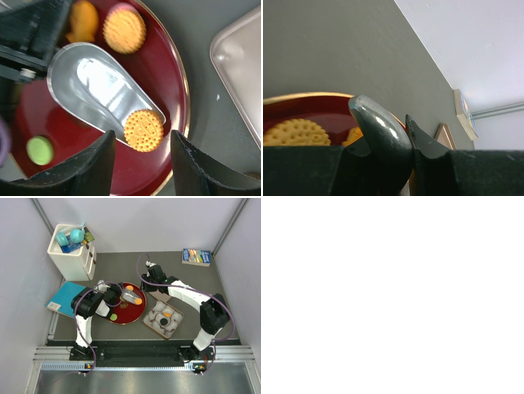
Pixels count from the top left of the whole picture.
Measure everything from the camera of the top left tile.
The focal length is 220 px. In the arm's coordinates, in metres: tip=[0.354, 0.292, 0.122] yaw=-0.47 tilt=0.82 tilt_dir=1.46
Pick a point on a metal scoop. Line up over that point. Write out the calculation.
Metal scoop: at (101, 92)
Spot straight below the gripper: (176, 112)
Error right in the image: about -0.084 m
Error up in the image: about 0.022 m
Image right, in the arm's axes = (cos(yaw), sin(yaw)) = (cos(-0.47), sin(-0.47)) = (0.892, -0.453)
Image up, in the arm's axes = (-sin(yaw), cos(yaw)) = (0.453, 0.892)
Move = error right * image right + error up * image up = -0.084 * (0.892, -0.453) + 0.022 * (0.453, 0.892) = (-0.065, 0.058) m
Target = tip + move = (0.354, 0.292) + (-0.065, 0.058) = (0.289, 0.350) m
Length of the move = sqrt((-0.065)^2 + 0.058^2) = 0.087 m
Lined up before moving (within 0.02 m)? 0.087 >= 0.02, so no
